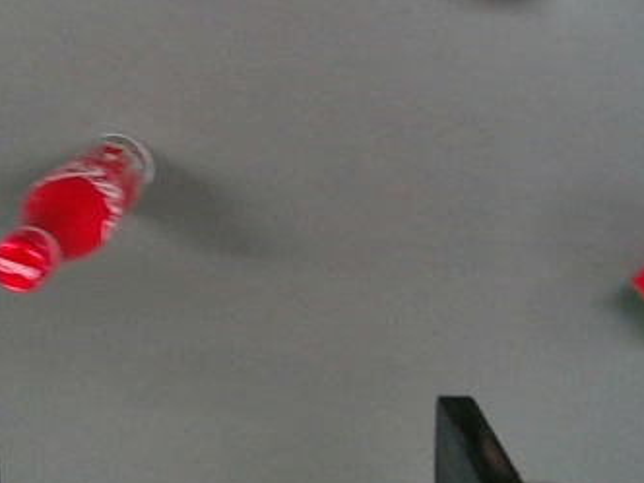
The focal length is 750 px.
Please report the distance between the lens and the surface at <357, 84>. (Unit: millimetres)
515 mm.
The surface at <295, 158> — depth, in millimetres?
532 mm.
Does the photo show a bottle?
Yep.
